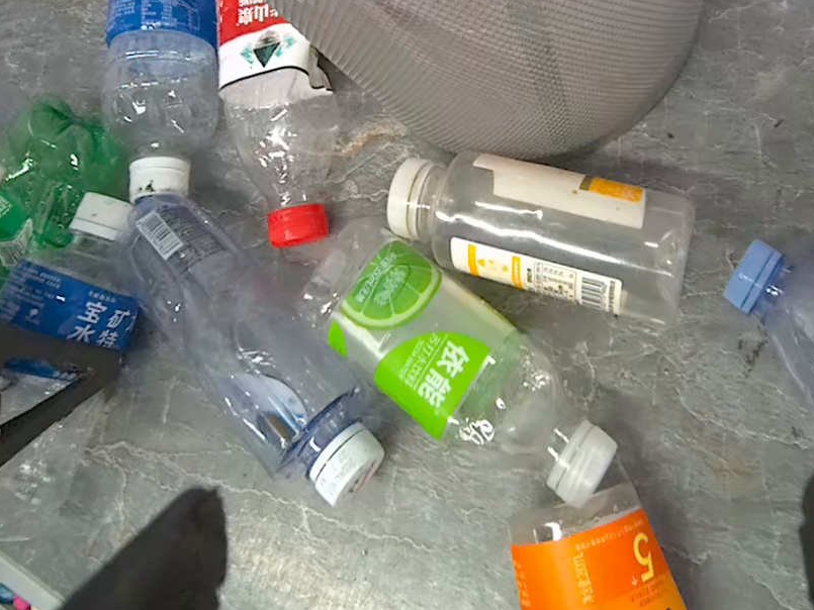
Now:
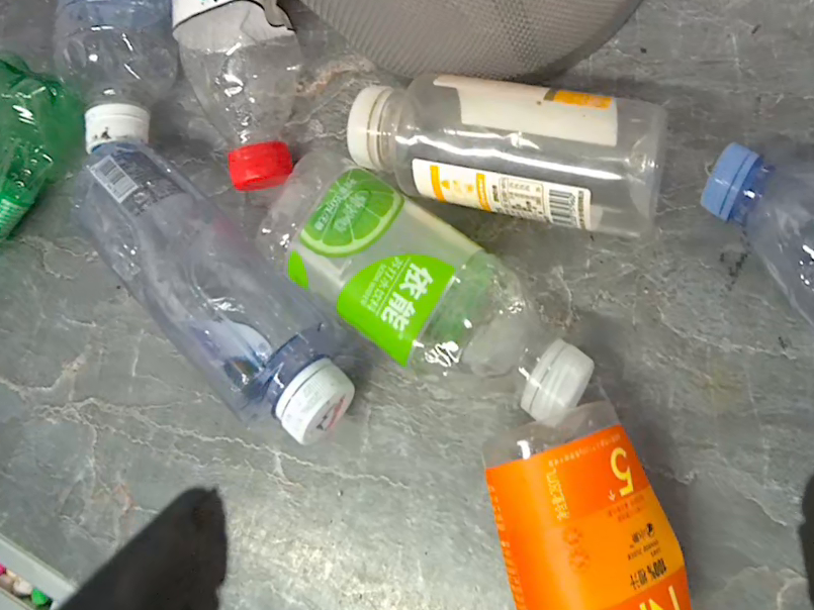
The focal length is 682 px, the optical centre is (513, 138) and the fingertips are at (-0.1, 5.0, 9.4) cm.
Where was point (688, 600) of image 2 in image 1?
out of view
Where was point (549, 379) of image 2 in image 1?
[576, 460]
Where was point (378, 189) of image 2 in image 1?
[417, 264]
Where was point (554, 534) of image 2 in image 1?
out of view
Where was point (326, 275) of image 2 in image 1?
[365, 345]
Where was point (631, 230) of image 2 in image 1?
[656, 318]
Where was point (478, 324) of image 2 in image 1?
[511, 404]
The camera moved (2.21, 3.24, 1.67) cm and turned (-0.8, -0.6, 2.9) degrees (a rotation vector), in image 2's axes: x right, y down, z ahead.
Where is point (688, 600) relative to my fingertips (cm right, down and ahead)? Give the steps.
In image 1: out of view, so can't triangulate
Estimated depth ≈ 25.6 cm
Right of the camera ≈ 6.6 cm
Down from the camera ≈ 16.3 cm
Offset = (right, down, depth) - fingertips = (6.6, 16.3, 25.6) - (-0.1, 5.0, 9.4) = (6.7, 11.3, 16.2) cm
Between the fingers? no
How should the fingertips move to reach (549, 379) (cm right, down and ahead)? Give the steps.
In image 1: (576, 460)
Lens distortion: small, but non-square pixels can throw off triangulation
Estimated depth ≈ 27.7 cm
Right of the camera ≈ 1.5 cm
Down from the camera ≈ 9.2 cm
Offset = (right, down, depth) - fingertips = (1.5, 9.2, 27.7) - (-0.1, 5.0, 9.4) = (1.6, 4.2, 18.3) cm
Between the fingers? no
